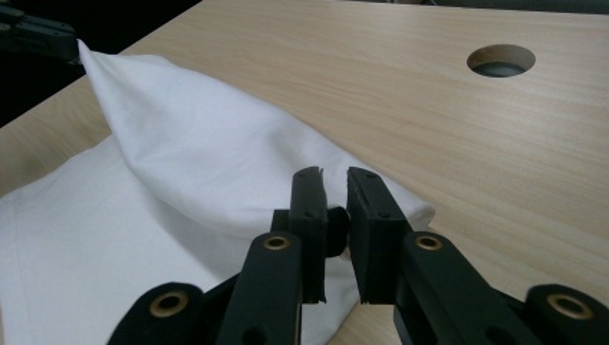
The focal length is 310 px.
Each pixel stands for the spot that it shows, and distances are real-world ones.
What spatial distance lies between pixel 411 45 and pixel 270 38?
0.19 m

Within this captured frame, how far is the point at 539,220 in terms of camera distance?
174mm

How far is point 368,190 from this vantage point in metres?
0.09

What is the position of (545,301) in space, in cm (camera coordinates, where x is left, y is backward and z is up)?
(-4.4, -5.6, -2.3)

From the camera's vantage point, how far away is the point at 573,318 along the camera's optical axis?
0.05 metres

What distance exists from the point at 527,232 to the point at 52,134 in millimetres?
506

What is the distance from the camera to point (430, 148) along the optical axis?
0.742 feet

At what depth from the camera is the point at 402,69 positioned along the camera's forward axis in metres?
0.30

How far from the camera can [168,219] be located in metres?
0.25

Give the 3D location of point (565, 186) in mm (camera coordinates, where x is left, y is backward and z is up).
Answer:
(-154, -183, -8)

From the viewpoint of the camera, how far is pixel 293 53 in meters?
0.37

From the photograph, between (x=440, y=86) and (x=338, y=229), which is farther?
(x=440, y=86)

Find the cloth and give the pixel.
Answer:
(178, 144)

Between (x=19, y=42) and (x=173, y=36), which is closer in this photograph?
(x=19, y=42)

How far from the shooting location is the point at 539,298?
0.186ft

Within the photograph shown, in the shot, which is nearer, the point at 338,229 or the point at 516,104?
the point at 338,229

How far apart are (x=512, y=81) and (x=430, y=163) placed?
10.9 cm

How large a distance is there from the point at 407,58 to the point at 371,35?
68mm
